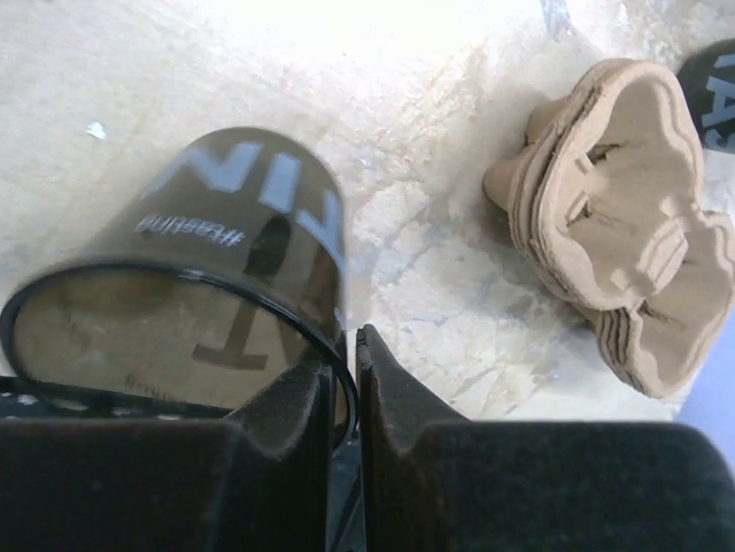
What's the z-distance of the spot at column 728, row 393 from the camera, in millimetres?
Roughly 487 millimetres.
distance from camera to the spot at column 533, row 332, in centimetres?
Roughly 33.0 centimetres.
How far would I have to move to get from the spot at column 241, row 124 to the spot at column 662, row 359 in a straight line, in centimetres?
Roughly 29.4 centimetres.
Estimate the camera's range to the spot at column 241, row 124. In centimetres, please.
Roughly 19.8 centimetres.
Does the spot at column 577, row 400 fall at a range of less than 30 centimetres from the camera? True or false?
False.
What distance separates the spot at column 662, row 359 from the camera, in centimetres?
Roughly 32.4 centimetres.
